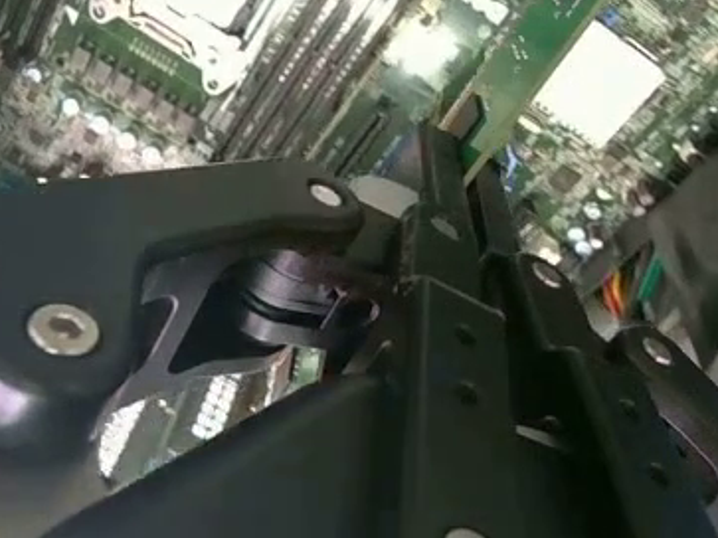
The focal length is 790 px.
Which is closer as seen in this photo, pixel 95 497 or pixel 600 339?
pixel 95 497

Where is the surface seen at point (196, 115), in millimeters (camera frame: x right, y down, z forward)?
(-73, -70, 356)

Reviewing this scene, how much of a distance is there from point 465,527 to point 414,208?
0.221ft

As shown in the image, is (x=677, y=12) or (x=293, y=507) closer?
(x=293, y=507)

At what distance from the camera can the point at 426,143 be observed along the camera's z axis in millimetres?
156

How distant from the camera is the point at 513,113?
0.511 feet

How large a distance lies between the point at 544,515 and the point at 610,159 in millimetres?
285

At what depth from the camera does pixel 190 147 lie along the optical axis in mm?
369

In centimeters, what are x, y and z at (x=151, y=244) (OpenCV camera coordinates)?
(-2.4, -0.3, 9.0)

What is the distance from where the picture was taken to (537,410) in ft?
0.352

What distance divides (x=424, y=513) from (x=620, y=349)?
6.3 centimetres

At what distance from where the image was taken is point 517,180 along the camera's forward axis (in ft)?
1.176

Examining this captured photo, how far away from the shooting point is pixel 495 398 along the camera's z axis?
87 mm

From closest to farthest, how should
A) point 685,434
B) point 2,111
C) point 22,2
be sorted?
point 685,434 → point 22,2 → point 2,111

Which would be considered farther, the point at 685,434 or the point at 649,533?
the point at 685,434

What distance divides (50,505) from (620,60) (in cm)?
29.4

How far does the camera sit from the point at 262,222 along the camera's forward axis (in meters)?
0.106

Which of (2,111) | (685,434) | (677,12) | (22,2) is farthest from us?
(2,111)

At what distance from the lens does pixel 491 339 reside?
0.097 m

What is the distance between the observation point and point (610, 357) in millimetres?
121

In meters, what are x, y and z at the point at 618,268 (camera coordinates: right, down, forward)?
(0.118, 0.000, 0.353)

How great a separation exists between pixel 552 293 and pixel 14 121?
0.322m

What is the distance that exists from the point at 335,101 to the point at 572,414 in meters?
0.266
